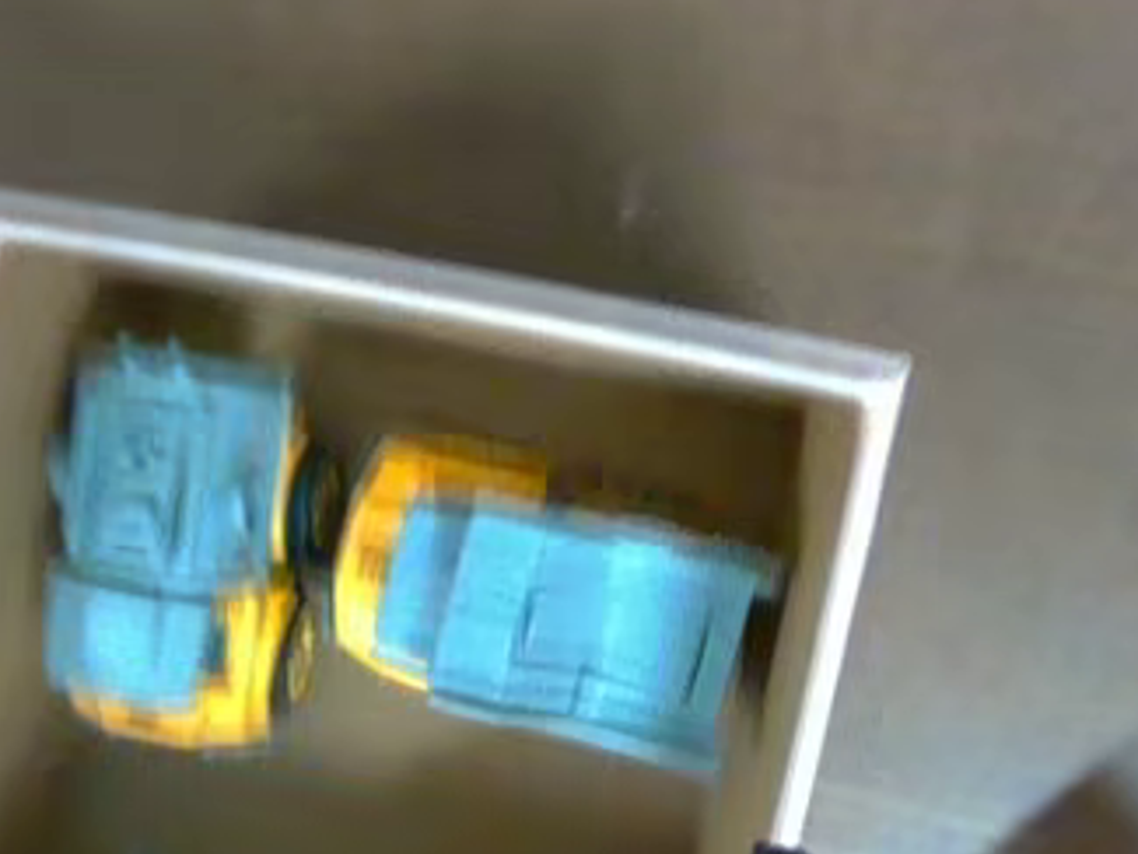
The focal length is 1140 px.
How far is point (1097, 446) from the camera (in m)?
0.298
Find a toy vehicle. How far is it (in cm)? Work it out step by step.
Pixel: (197, 488)
Edges: (149, 738), (217, 359)
Size in the image = sqrt((217 - 149)^2 + (738 - 359)^2) = 385 px
Physical size ≈ 9.6 cm
Depth = focal length * physical size / size in the image = 1140 * 9.6 / 385 = 28.4 cm
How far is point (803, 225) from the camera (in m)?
0.307
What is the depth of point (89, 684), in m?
0.265
